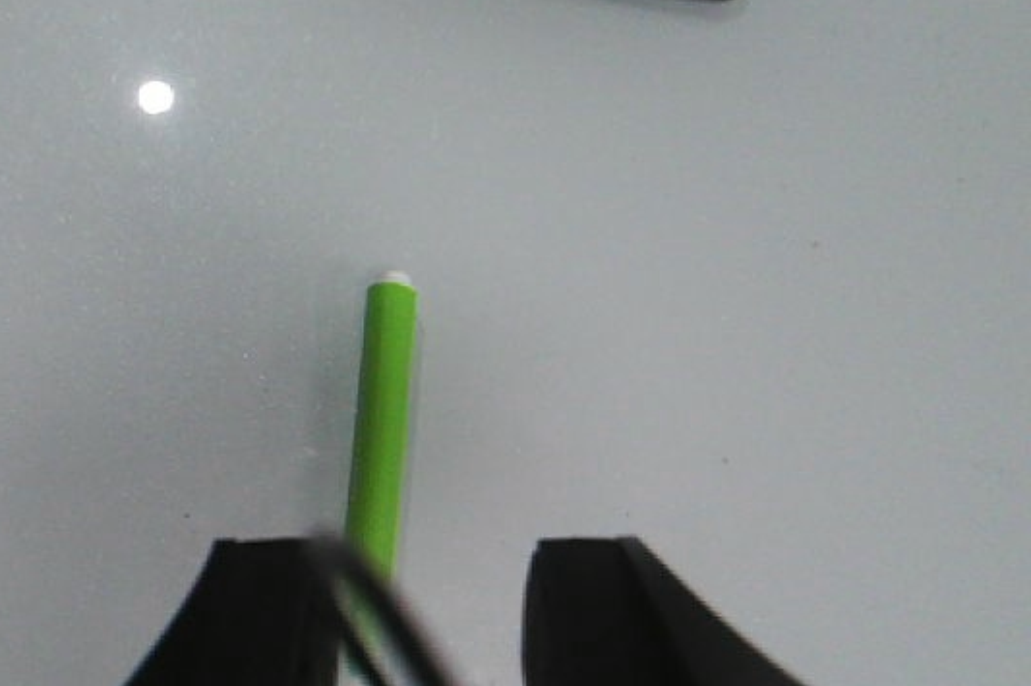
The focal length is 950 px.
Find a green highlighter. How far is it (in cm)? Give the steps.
Location: (383, 393)
Opposite edges: (356, 422), (406, 427)
Apparent size = √((406 - 356)² + (427 - 422)²) = 50 px
Real size ≈ 1.6 cm
Distance from the camera = focal length · real size / apparent size = 950 · 1.6 / 50 = 30.4 cm
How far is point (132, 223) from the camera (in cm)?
31.7
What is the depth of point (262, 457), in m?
0.30
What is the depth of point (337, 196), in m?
0.32
